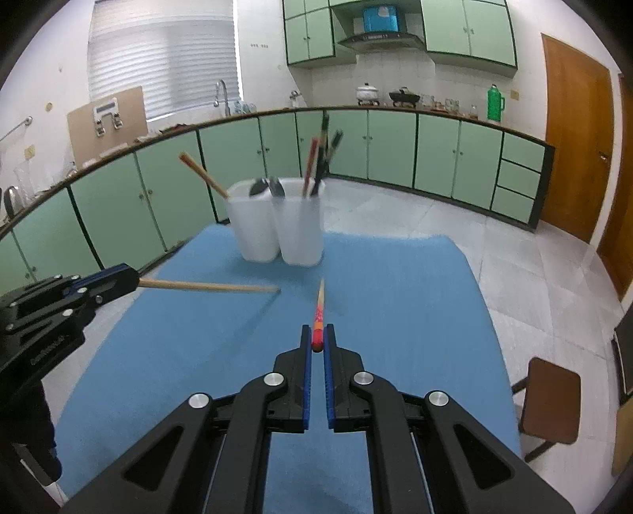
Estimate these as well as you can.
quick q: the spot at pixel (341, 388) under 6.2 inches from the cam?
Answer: Yes
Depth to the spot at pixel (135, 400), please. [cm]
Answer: Approximately 20.0 centimeters
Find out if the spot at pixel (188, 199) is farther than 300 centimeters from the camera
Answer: No
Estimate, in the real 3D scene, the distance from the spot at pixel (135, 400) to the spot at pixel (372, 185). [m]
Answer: Approximately 2.393 meters
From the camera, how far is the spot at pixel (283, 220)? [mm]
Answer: Approximately 336 millimeters
